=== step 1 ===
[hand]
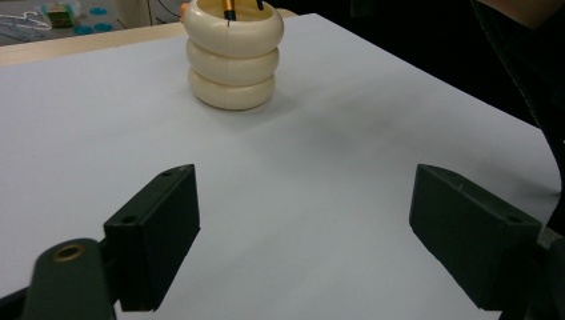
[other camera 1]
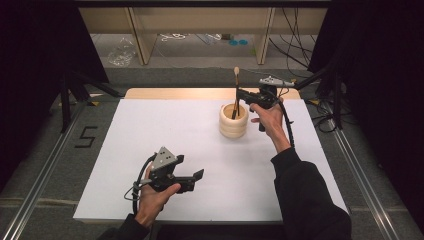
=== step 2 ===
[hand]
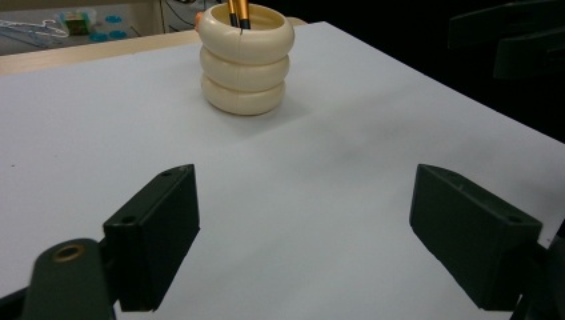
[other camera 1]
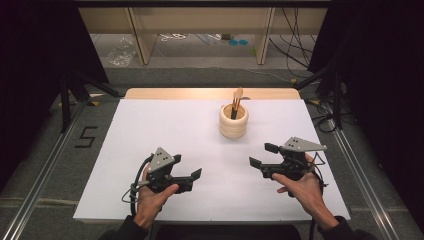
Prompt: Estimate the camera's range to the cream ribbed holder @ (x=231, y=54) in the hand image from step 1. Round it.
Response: 28 cm

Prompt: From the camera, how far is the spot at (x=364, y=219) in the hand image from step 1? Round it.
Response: 26 cm

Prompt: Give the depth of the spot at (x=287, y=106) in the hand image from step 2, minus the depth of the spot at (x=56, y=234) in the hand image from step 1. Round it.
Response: 17 cm

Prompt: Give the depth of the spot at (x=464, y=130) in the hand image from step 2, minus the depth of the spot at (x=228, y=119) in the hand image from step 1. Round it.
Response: 7 cm

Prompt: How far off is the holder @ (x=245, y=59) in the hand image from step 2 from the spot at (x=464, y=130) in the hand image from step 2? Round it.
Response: 31 cm

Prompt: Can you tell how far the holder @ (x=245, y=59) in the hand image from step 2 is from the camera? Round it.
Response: 29 cm

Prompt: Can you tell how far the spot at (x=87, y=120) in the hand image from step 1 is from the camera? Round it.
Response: 29 cm

